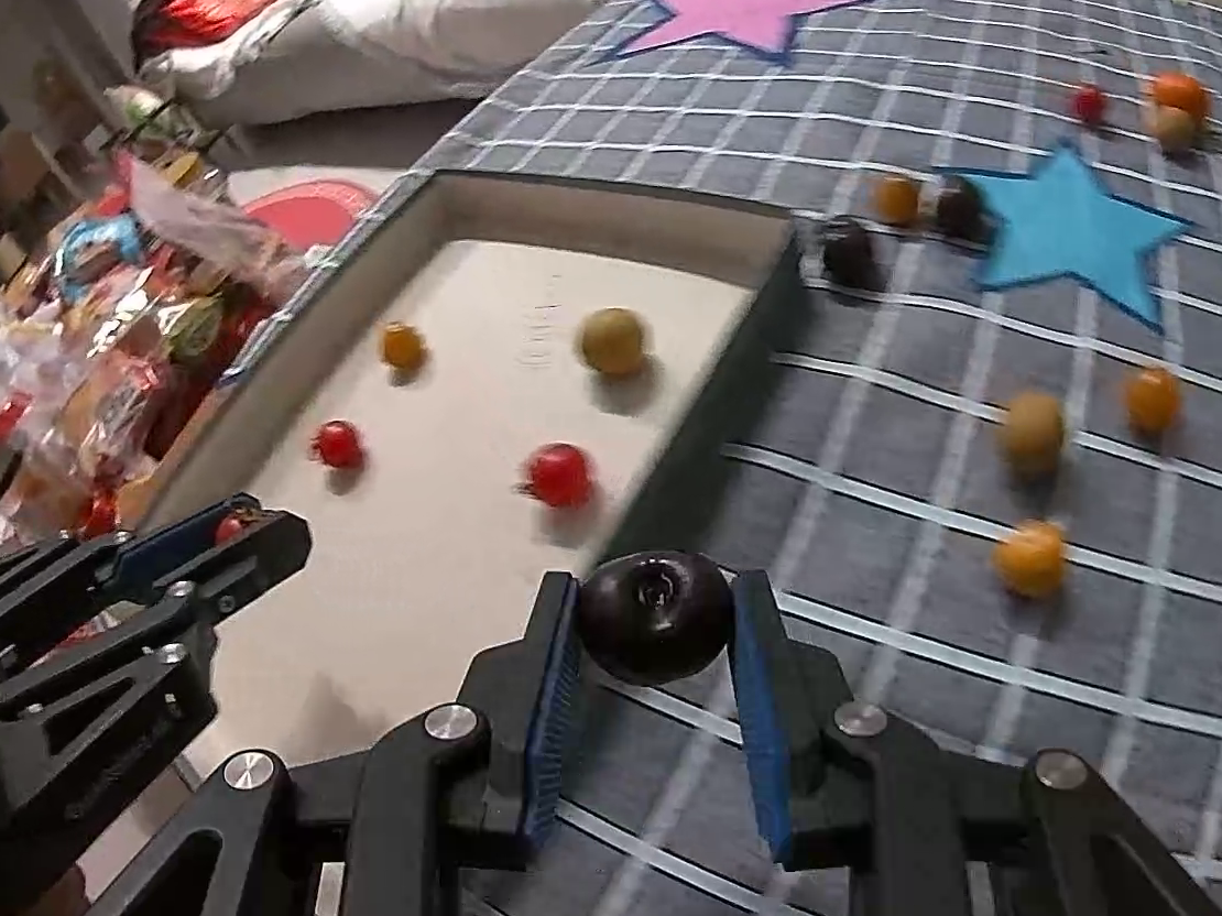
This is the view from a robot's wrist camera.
Someone behind the camera has a finger on the orange fruit at (1153, 394). Should I tell them to slide it right or left to reach the dark purple round fruit at (657, 613)?
Answer:
left
Would the dark purple round fruit at (657, 613) need a longer hook than the tan round fruit at (614, 340) to pull it in to the camera?
Answer:
no
Assuming identical actual sizes, which would cover fewer pixels: the orange fruit at (1153, 394) or the dark purple round fruit at (657, 613)?
Answer:
the orange fruit
Slicing the image top to bottom at a point between the orange fruit at (1153, 394) and the tan round fruit at (614, 340), would the orange fruit at (1153, 394) be in the left or right half?
Answer:
right
